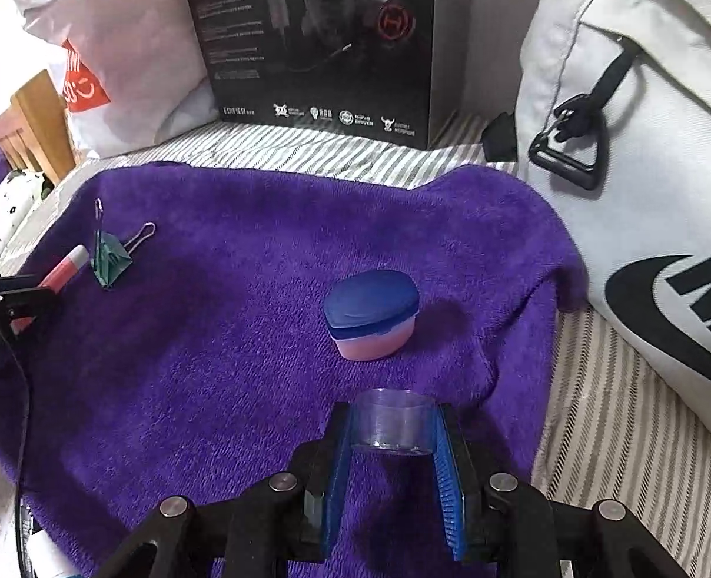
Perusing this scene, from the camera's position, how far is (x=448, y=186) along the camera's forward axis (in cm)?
17.0

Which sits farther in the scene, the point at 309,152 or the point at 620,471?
the point at 309,152

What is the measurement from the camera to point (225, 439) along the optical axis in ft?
0.452

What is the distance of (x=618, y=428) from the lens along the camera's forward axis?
12.3 centimetres

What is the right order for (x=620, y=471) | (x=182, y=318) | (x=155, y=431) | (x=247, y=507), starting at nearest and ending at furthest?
(x=247, y=507)
(x=620, y=471)
(x=155, y=431)
(x=182, y=318)

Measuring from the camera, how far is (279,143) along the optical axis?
28.1 cm

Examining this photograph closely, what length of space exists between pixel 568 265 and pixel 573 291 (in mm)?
22

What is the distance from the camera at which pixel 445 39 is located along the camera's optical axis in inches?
7.73

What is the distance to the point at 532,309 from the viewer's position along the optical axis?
0.126 metres

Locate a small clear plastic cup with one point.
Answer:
(392, 421)

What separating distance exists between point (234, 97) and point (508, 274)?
0.937 feet

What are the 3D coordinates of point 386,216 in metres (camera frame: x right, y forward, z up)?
(0.014, 0.170, 0.035)

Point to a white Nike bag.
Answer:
[710, 215]

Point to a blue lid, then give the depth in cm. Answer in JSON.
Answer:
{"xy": [371, 321], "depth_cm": 12.7}

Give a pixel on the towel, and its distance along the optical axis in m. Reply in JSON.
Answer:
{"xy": [209, 362], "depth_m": 0.160}

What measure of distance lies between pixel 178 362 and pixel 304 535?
128 millimetres

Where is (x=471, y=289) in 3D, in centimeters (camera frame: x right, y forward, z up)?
(5.1, 15.4, 0.0)

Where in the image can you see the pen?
(62, 274)

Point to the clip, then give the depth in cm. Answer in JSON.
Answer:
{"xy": [112, 262], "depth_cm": 19.4}

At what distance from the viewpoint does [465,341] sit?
147 mm

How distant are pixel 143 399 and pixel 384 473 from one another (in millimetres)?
122

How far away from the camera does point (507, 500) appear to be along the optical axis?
0.062 m

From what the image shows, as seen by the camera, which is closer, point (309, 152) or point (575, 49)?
point (575, 49)
